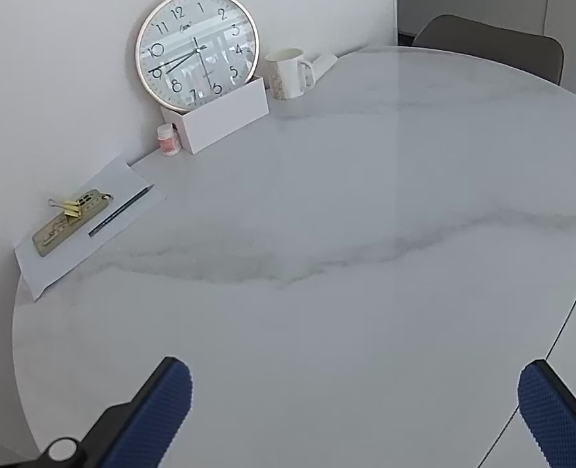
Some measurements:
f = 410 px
Of the surface at <361, 182> and the round white marble table seen at <361, 289>, the more distant from the viewpoint is the surface at <361, 182>.
The camera is separated from the white box seen at <224, 118> by 77.0 centimetres.
Of the paper sheet seen at <68, 262> and the round clock seen at <197, 47>, the shallower in depth is the paper sheet.
The real-world distance between the round clock seen at <197, 47> and the surface at <104, 287> is approximately 48.4 centimetres.
The z-distance from the camera to the surface at <557, 301> is 40.3 centimetres.
The distance of the small pink jar seen at <166, 138> from the paper sheet seen at <68, 262> is about 30.1 centimetres.
A straight line from the white box seen at <224, 118> to the white mug seen at <288, 72> would be 17.9 centimetres long.
